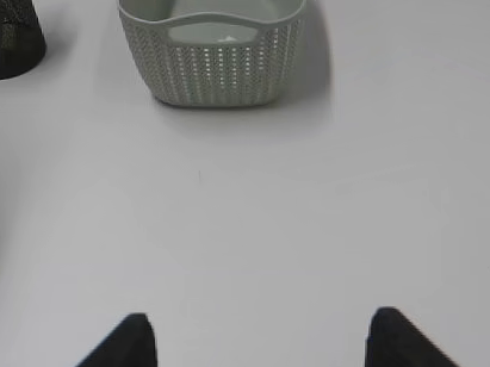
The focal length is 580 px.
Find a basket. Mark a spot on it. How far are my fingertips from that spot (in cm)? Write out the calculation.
Where the fingertips would meet: pixel (265, 357), depth ≈ 12.1 cm
Basket: pixel (216, 44), depth ≈ 42.7 cm
Ahead = object depth − fingertip depth = 42.7 − 12.1 = 30.6 cm
Right of the fingertips ≈ -3.9 cm
Down from the fingertips ≈ -16.4 cm
Total distance = √(ahead² + right² + down²) = √(30.6² + (-3.9)² + (-16.4)²) = 34.9 cm
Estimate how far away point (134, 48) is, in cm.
44.8
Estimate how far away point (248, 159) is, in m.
0.454
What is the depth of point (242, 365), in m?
0.348
